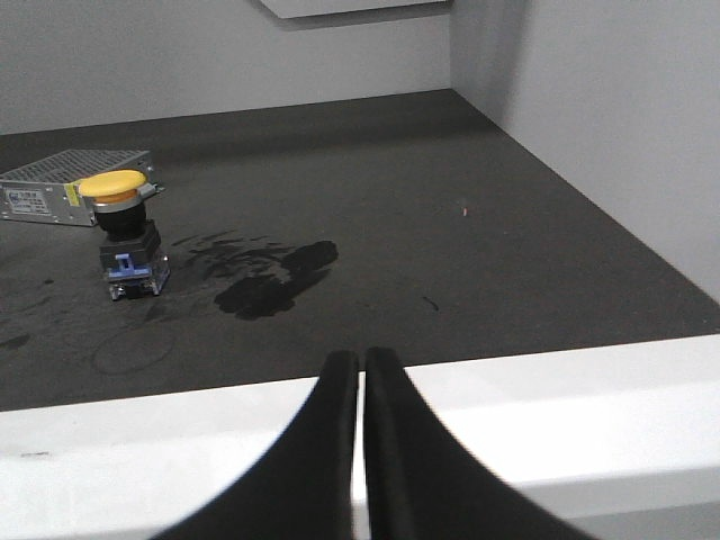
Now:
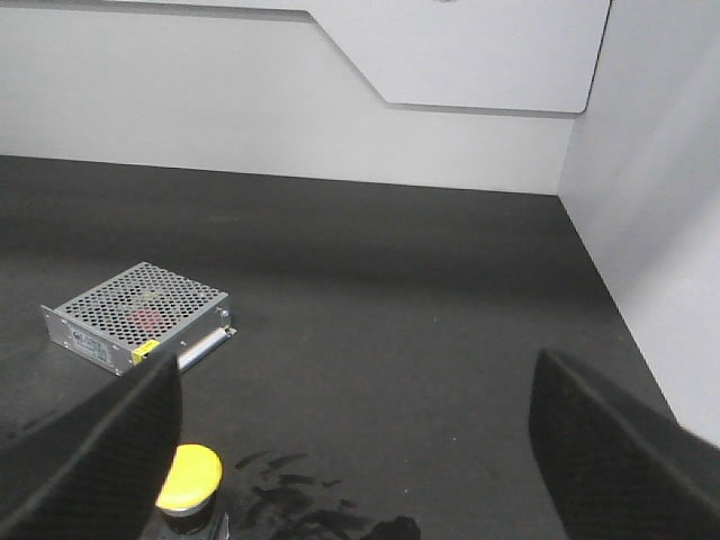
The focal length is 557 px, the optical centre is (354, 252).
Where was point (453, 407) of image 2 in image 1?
[362, 191]
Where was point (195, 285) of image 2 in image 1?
[118, 152]
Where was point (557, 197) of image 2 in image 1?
[451, 89]
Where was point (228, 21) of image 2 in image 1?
out of view
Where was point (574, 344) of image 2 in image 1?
[464, 149]
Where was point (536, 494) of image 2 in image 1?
[431, 214]
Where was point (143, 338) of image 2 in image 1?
[74, 179]
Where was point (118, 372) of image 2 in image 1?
[57, 219]
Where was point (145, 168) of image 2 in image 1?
[68, 128]
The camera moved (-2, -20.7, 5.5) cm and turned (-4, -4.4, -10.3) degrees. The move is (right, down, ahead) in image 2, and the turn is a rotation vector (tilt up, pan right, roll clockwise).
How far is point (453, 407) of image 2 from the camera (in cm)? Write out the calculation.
In image 1: (362, 191)
Lens distortion: small
Corrected for the turn = (362, 191) rotated by (4, 4.4, 10.3) degrees = (419, 157)
Shift in y = 157 - 407 = -250 px
Pixels from centre = 157 - 252 = -95 px
Depth = (focal length · move down - pixels from centre · move ahead) / shift = (557 · (-20.7) - (-95) · 5.5) / (-250) = (-11529.9 - (-522.5)) / (-250) = -11007.4 / (-250) = 44.0 cm
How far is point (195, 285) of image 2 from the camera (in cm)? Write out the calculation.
In image 1: (118, 152)
Lens distortion: small
Corrected for the turn = (118, 152) rotated by (4, 4.4, 10.3) degrees = (188, 78)
Shift in y = 78 - 285 = -207 px
Pixels from centre = 78 - 252 = -174 px
Depth = (focal length · move down - pixels from centre · move ahead) / shift = (557 · (-20.7) - (-174) · 5.5) / (-207) = (-11529.9 - (-957)) / (-207) = -10572.9 / (-207) = 51.1 cm
